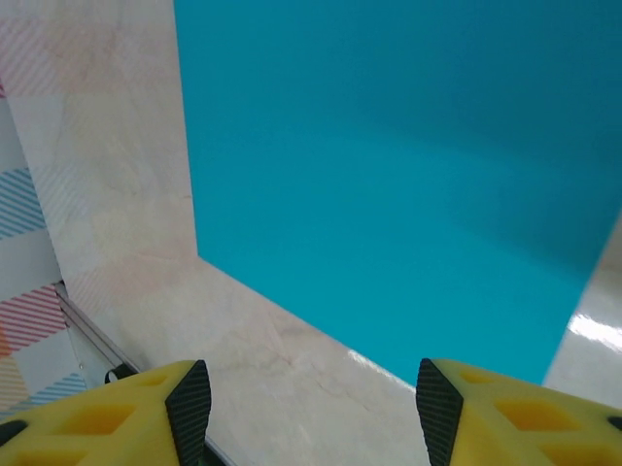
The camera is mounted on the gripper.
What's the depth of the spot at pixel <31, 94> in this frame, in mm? 363 millimetres
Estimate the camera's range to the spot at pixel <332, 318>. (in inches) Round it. 7 inches
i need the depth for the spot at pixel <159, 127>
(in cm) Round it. 23 centimetres
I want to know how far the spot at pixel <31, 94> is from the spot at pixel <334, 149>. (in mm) 364 millimetres
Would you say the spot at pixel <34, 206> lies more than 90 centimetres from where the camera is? Nope
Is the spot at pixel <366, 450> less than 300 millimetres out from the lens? Yep
